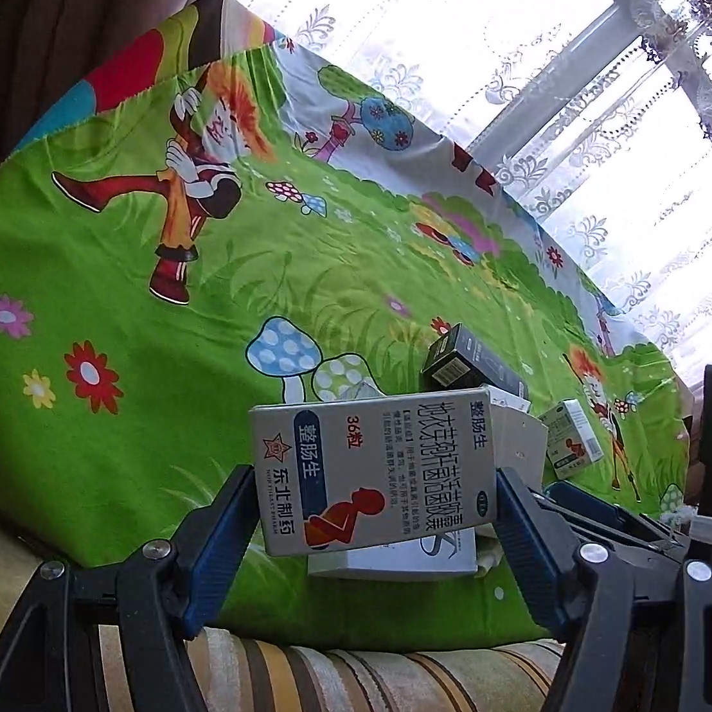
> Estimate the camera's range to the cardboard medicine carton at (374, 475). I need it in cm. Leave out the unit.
10.1
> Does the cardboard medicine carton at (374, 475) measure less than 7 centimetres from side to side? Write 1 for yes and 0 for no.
1
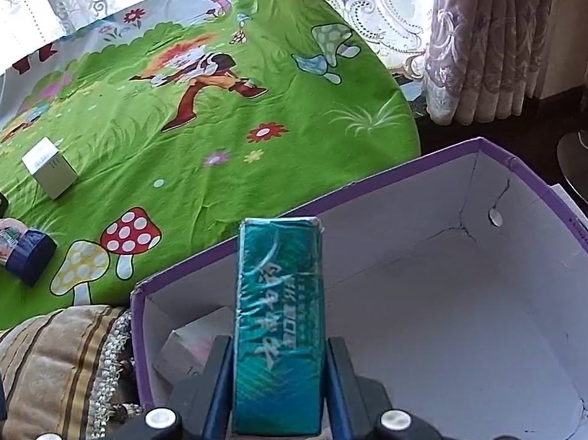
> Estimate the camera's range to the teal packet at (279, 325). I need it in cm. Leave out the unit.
10.9
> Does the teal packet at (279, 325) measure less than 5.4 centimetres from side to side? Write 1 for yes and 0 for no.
1
